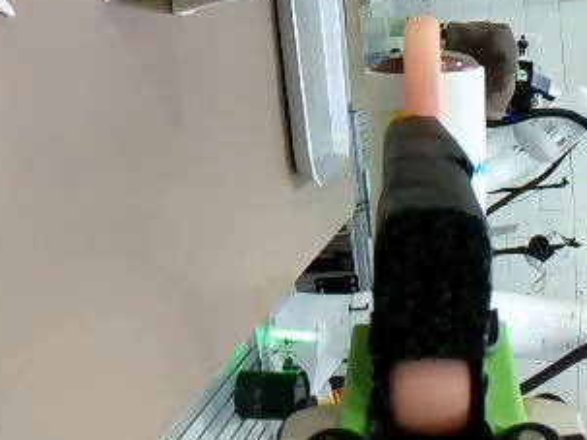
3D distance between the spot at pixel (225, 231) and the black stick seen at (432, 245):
60.3 centimeters
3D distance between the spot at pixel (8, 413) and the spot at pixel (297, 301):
86.5 centimeters
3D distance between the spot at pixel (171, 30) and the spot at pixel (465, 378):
53.5 centimeters
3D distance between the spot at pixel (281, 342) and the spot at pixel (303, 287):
115.4 centimeters
